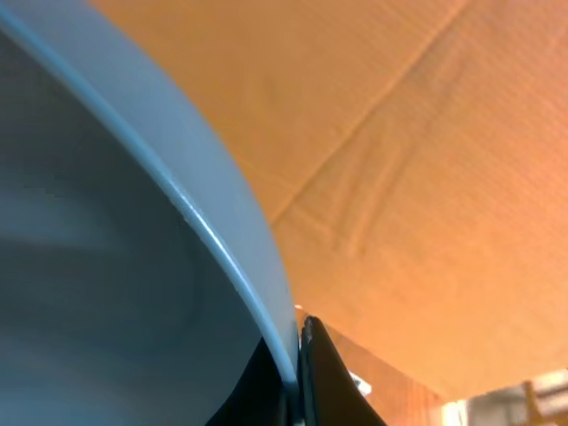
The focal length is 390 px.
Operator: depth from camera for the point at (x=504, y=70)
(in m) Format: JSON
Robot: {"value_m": 0.292}
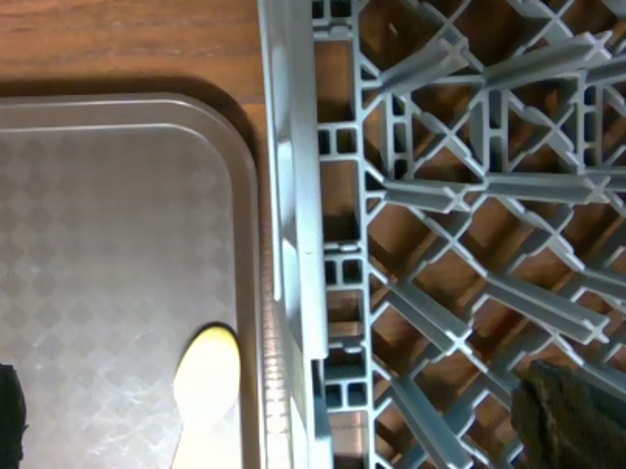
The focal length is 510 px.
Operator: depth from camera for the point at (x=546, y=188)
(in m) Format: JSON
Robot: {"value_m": 0.233}
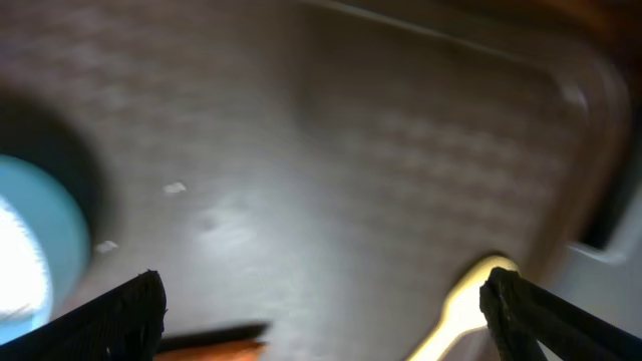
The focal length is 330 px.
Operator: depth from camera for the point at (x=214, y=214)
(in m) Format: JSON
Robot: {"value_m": 0.195}
